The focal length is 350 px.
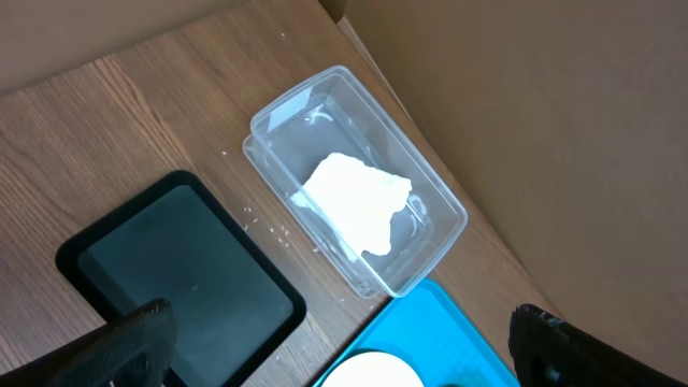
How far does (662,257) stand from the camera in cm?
47.5

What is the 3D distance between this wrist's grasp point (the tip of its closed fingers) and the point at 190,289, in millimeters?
437

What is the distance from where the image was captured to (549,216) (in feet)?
1.899

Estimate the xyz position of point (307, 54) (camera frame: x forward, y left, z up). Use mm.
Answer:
(643, 71, 258)

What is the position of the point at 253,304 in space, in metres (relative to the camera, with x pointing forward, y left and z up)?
(0.490, 0.131, -0.155)

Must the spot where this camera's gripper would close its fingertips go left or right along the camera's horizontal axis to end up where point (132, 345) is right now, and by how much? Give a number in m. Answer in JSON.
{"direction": "left", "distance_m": 0.046}

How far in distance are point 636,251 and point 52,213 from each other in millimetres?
796

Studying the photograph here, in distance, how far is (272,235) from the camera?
1.742ft

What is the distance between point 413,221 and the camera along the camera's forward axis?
2.039ft

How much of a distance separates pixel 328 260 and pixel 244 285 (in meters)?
0.132

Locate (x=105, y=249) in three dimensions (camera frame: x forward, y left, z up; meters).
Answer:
(0.445, 0.310, -0.071)

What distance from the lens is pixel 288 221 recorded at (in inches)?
21.48

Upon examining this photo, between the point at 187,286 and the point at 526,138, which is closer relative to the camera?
the point at 187,286

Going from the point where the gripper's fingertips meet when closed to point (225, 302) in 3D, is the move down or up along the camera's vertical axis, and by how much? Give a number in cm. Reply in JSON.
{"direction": "down", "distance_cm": 11.5}

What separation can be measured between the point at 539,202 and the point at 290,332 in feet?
1.475

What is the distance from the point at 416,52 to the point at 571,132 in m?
0.283

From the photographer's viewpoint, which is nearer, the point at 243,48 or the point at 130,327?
the point at 130,327

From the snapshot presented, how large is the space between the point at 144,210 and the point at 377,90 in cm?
45.3

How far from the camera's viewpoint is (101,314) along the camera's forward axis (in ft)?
1.393

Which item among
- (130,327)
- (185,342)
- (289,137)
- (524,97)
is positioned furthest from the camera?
(289,137)

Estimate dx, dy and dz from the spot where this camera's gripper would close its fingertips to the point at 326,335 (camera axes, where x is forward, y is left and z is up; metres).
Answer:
(0.425, 0.029, -0.178)

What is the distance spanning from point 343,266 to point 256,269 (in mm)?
134

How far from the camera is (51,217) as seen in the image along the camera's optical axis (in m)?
0.437

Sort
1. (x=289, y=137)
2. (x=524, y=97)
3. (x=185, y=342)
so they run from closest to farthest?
(x=185, y=342), (x=524, y=97), (x=289, y=137)

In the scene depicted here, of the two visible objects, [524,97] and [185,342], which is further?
[524,97]

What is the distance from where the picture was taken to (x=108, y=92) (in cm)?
50.1

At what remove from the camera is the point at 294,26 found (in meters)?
0.649
